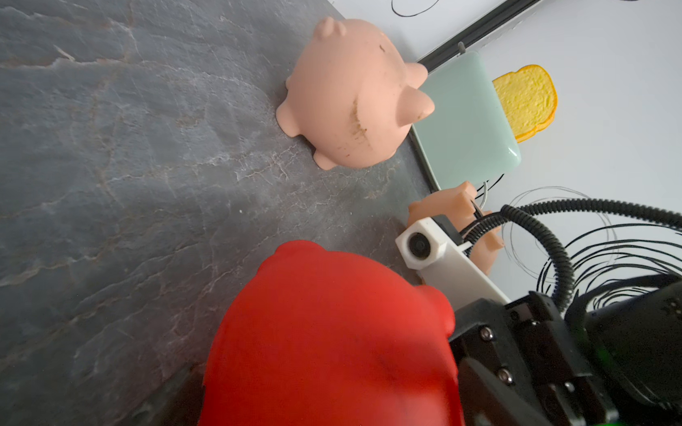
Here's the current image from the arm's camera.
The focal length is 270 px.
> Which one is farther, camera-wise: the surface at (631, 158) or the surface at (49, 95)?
The surface at (631, 158).
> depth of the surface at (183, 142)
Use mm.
About 155 millimeters.
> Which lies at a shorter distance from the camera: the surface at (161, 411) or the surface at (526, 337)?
The surface at (161, 411).
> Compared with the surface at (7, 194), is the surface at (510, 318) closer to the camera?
No.
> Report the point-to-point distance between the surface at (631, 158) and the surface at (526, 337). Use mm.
About 637 millimeters.
